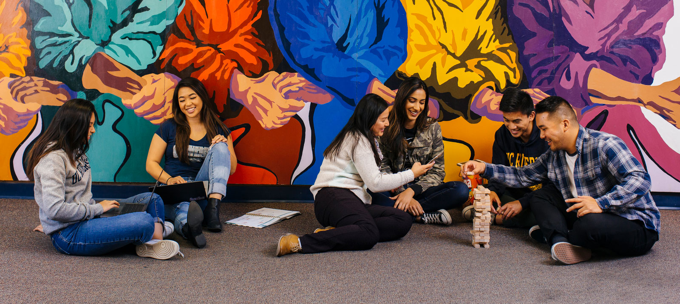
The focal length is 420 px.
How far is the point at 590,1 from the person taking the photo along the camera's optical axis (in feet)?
10.6

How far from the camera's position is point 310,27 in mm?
3406

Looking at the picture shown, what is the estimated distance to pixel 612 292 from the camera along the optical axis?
5.45ft

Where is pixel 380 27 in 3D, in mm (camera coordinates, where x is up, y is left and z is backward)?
(1002, -325, -3379)

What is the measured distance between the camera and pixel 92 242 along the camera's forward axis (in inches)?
77.6

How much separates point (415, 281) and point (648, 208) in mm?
1191

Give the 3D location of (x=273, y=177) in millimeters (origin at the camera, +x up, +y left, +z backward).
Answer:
(-217, 559, -3533)

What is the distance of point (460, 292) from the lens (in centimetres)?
167

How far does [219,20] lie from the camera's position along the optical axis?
11.3ft

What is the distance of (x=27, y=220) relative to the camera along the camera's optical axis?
282cm

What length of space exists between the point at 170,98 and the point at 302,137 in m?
1.15

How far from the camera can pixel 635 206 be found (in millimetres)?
1979

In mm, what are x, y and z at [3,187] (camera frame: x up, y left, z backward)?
(-304, 2913, -3617)

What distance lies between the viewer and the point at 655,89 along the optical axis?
322cm

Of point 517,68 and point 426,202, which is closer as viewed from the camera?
point 426,202

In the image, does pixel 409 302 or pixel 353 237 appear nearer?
pixel 409 302

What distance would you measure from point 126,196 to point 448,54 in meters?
2.96

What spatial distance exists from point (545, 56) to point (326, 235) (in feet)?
7.79

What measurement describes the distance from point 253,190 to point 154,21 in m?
1.63

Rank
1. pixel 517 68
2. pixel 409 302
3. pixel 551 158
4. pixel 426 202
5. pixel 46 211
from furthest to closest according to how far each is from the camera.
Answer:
pixel 517 68
pixel 426 202
pixel 551 158
pixel 46 211
pixel 409 302

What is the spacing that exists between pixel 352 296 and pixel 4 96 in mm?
3700

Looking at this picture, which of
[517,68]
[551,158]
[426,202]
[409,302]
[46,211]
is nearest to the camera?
[409,302]

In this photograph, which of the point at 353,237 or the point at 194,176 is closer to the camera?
the point at 353,237
